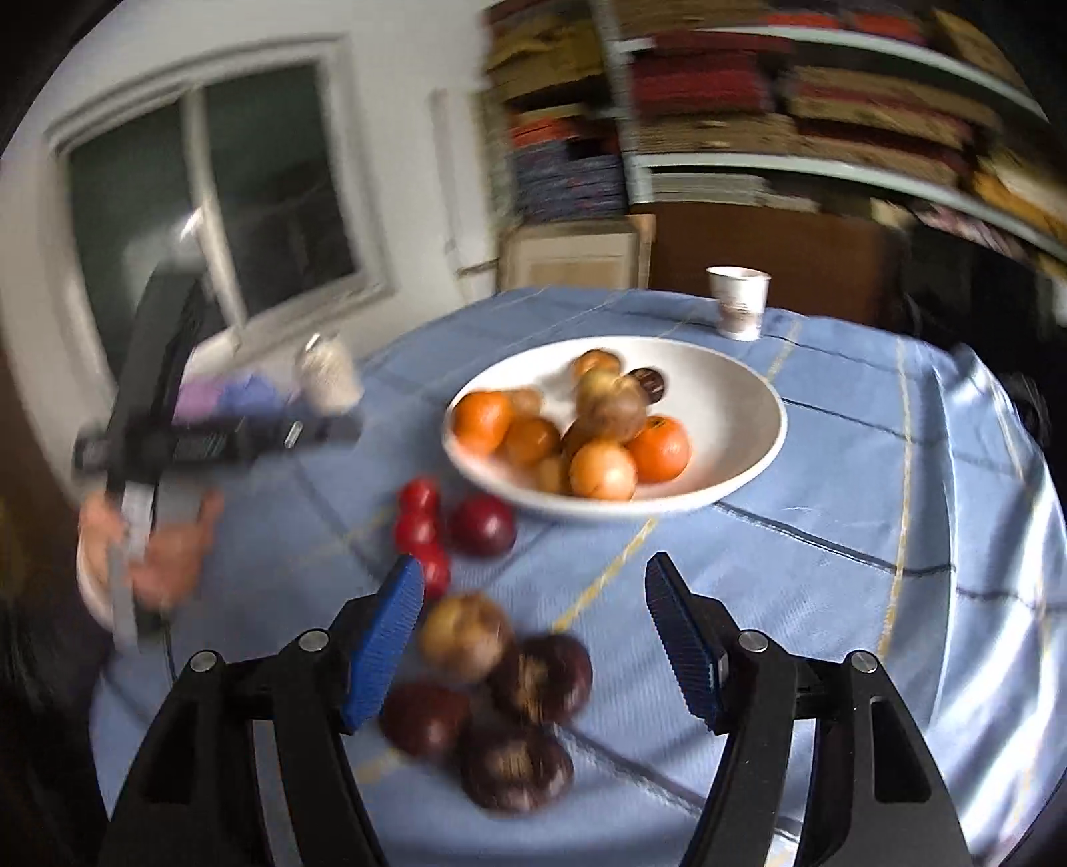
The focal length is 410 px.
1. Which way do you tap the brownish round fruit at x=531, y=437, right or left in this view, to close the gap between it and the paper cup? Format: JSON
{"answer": "right"}
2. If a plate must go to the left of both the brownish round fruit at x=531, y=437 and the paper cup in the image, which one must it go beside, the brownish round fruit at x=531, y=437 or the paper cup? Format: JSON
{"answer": "the brownish round fruit"}
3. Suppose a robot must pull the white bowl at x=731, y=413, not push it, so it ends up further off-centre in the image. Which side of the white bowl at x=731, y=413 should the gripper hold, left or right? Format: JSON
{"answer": "right"}
